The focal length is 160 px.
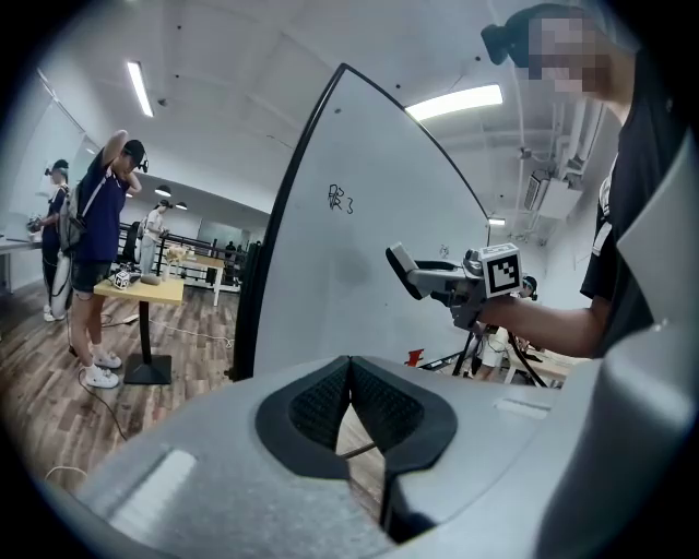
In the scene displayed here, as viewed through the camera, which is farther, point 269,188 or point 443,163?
point 269,188

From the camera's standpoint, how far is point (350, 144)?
1.119 ft

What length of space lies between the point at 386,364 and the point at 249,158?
14.958ft

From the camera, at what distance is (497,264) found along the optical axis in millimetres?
200

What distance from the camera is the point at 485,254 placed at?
8.57 inches

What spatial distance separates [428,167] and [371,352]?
0.68 m

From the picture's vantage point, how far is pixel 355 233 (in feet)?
1.26

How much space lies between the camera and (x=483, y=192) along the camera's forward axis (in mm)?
2769

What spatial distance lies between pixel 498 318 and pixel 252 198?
4.67 m

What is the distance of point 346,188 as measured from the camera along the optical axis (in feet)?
1.17

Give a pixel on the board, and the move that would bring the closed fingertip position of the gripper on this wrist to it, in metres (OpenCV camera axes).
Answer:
(360, 263), offset (0.019, -0.090, 0.296)

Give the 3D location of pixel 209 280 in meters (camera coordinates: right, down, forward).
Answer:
(-3.550, 0.047, 3.420)

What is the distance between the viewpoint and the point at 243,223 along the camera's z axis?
149.32 inches

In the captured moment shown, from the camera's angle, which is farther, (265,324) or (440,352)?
(440,352)

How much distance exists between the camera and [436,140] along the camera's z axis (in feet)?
1.73

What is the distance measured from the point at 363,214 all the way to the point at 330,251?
0.422 ft

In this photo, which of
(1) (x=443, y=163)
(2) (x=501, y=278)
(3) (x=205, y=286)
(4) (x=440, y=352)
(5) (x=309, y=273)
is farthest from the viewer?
(3) (x=205, y=286)

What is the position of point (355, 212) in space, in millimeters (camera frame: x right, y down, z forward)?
(13, -158, 378)
